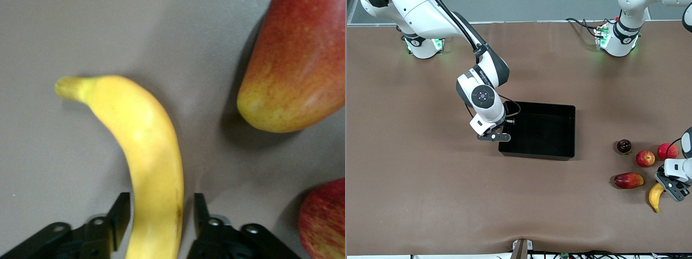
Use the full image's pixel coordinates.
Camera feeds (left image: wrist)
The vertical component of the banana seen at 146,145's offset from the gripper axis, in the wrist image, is 5.6 centimeters up.
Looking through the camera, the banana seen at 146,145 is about 13.2 centimeters away.
